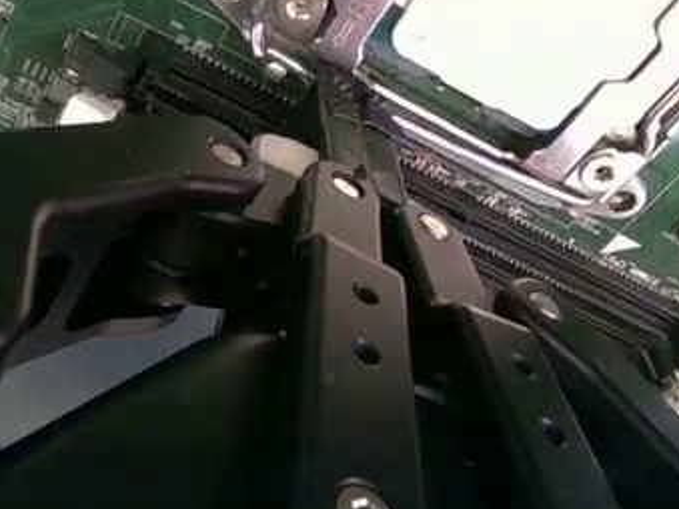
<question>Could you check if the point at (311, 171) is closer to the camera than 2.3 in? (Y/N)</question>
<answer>N</answer>
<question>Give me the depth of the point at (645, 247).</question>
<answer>about 7.1 in</answer>
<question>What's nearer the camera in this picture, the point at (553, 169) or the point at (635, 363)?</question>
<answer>the point at (553, 169)</answer>
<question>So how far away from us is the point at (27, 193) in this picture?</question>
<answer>about 3.2 in</answer>
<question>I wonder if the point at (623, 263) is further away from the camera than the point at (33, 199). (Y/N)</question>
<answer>Y</answer>
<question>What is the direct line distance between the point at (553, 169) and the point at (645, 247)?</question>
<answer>about 1.4 in</answer>
